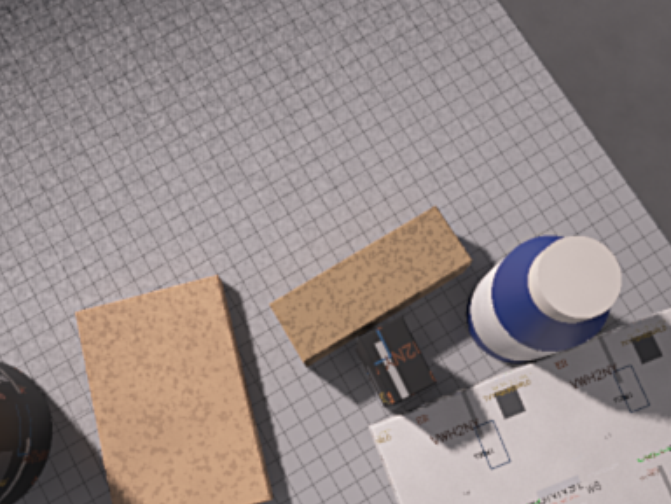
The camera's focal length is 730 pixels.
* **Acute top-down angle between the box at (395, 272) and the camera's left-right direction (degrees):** 31°
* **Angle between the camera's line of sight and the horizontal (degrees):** 77°
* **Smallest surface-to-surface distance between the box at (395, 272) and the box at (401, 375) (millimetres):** 5 mm
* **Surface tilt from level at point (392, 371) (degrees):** 0°
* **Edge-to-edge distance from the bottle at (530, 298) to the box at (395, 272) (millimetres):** 9 mm
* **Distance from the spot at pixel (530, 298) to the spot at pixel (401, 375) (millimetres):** 60 mm
